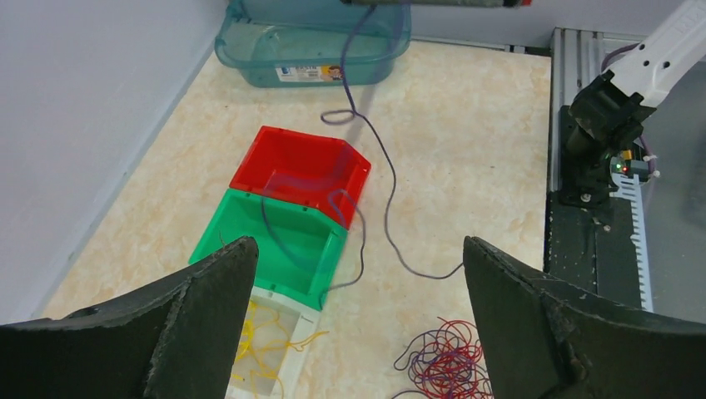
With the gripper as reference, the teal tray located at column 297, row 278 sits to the left.
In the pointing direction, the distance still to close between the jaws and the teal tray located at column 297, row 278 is 0.17 meters.
